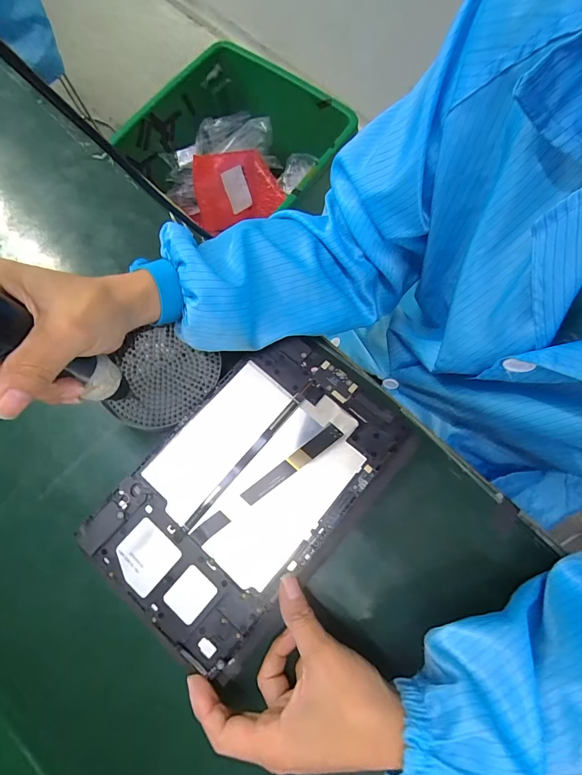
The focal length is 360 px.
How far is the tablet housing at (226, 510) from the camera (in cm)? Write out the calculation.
Opposite edges: (352, 378), (144, 619)
Real span ~ 25.9 cm
Span in the image = sqrt((352 - 144)**2 + (619 - 378)**2) = 318 px
Depth = focal length * real span / span in the image = 360 * 25.9 / 318 = 29.3 cm
